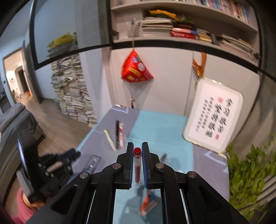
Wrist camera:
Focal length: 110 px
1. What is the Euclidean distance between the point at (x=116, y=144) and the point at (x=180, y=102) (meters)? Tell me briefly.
Just about 0.530 m.
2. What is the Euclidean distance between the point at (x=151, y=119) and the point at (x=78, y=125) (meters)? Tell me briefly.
Just about 1.155 m.
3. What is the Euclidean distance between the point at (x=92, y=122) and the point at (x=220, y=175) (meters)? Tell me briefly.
Just about 1.294 m.
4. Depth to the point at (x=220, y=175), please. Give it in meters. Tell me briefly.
0.238 m or so.
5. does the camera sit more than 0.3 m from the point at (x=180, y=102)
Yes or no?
yes
